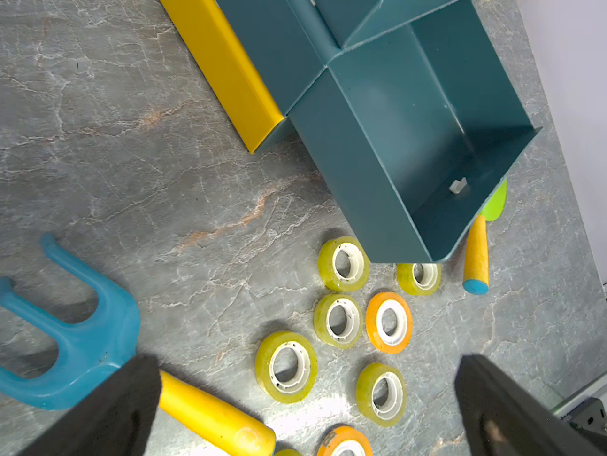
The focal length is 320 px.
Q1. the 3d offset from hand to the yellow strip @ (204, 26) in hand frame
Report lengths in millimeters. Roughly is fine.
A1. left: 75, then up: 84, then forward: 209

